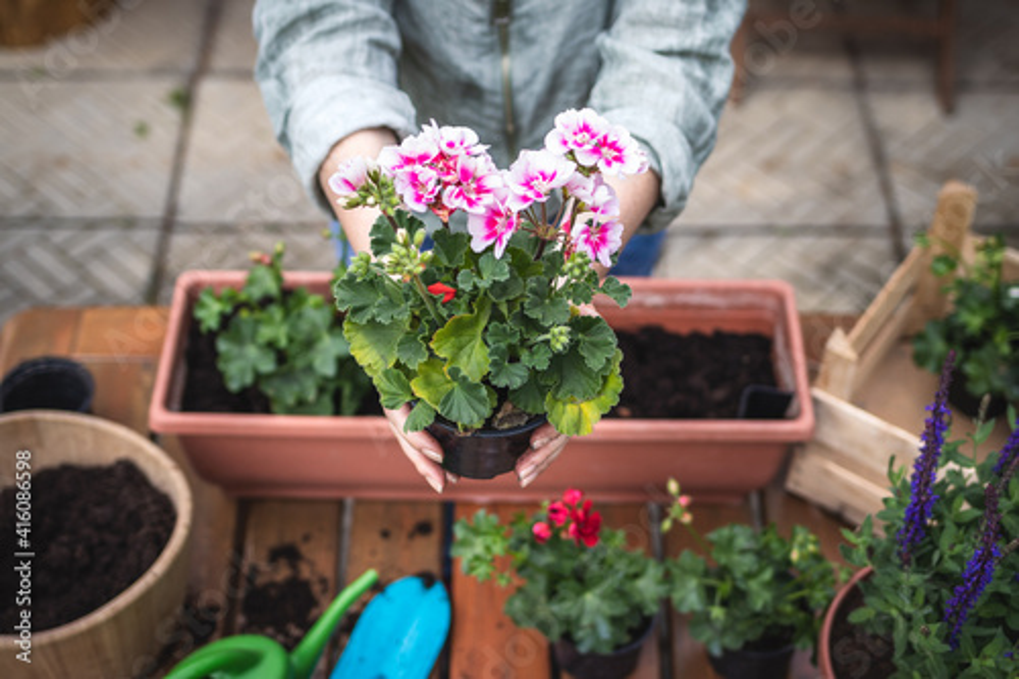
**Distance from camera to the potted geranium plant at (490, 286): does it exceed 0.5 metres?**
yes

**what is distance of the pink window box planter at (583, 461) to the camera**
146.3 centimetres

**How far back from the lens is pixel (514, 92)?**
142.8 centimetres

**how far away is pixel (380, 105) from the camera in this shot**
132.4 centimetres

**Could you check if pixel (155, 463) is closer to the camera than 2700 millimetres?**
yes

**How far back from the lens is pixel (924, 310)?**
165.8 centimetres

